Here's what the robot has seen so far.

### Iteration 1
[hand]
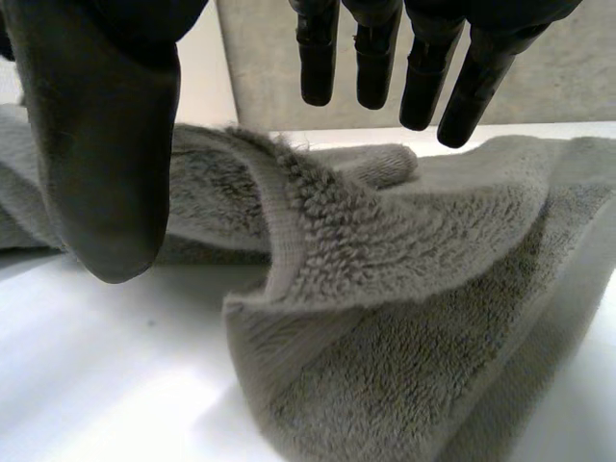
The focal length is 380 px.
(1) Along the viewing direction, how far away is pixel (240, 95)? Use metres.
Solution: 0.943
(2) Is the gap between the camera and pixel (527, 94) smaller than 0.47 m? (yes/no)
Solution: no
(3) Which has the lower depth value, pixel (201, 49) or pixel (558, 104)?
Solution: pixel (558, 104)
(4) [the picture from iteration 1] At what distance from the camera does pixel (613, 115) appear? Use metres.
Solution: 0.536
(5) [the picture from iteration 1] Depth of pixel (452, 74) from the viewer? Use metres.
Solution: 0.639

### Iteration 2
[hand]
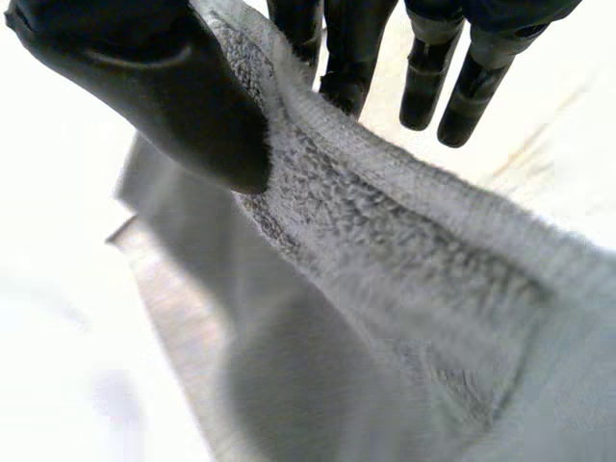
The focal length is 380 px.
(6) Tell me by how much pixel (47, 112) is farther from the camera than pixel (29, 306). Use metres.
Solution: 0.216
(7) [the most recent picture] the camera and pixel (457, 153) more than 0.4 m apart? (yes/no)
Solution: yes

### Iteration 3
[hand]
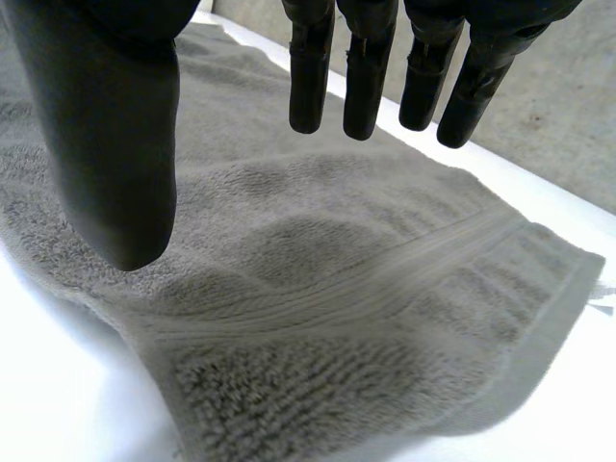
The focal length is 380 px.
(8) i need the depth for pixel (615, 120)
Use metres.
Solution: 0.552
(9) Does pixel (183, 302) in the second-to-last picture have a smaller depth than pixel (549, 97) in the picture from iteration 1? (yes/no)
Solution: no

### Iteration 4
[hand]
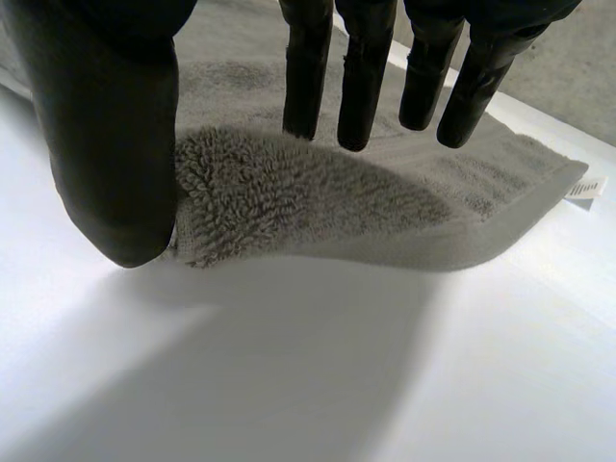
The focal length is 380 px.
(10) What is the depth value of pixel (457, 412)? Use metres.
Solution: 0.216
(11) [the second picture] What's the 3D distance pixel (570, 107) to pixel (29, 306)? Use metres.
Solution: 0.860

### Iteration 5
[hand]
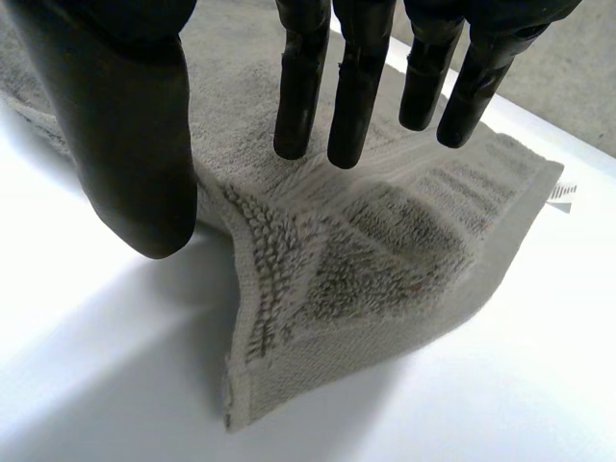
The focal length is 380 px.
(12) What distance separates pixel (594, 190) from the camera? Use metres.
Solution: 0.471

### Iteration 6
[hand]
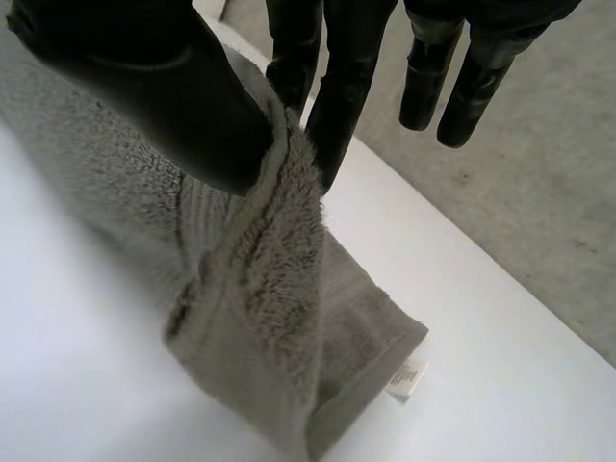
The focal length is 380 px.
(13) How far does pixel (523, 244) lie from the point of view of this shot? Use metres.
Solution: 0.619
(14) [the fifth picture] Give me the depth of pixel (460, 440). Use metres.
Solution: 0.228
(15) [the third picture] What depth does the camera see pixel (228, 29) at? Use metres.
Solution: 0.842
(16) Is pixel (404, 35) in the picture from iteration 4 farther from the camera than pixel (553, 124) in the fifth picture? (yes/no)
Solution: yes
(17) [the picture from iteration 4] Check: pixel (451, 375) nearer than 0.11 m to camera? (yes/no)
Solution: no
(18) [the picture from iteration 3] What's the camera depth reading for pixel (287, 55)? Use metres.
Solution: 0.798
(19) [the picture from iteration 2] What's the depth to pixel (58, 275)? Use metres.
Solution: 0.642
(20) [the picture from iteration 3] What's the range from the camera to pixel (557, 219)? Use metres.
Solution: 0.497
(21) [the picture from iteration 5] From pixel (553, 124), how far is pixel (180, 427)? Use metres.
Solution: 0.676
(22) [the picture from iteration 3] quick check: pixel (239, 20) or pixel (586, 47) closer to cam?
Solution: pixel (586, 47)
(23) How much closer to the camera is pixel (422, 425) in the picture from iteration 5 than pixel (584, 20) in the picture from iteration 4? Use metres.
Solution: 0.324
